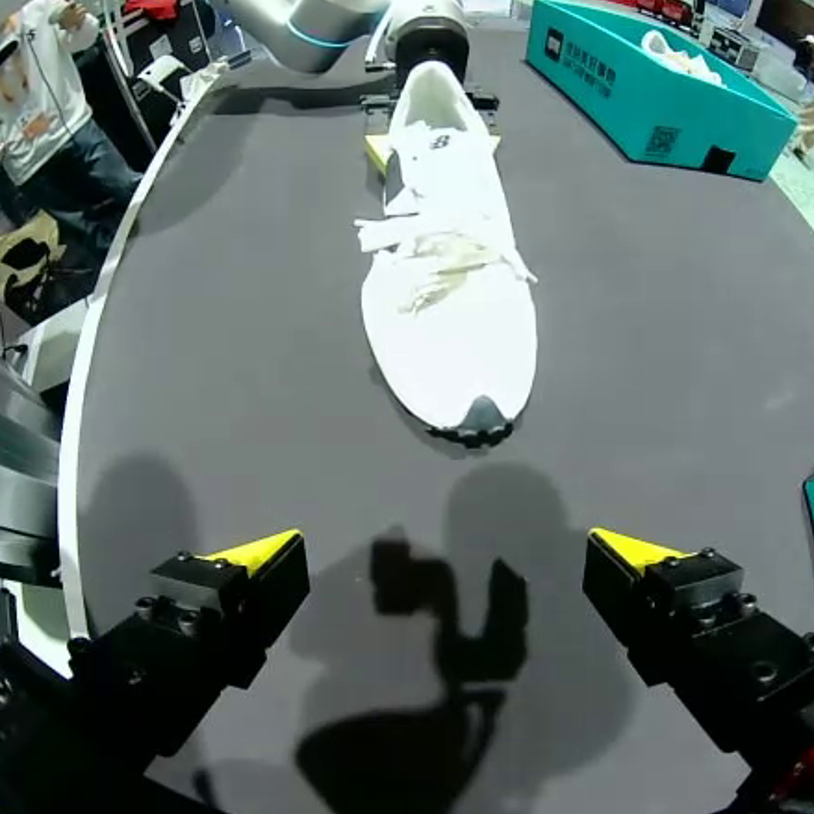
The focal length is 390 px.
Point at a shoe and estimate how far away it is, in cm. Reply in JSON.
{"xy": [447, 299], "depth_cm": 20.4}
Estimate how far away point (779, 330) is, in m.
0.287
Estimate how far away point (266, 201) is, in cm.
33.7
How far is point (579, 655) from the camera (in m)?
0.191
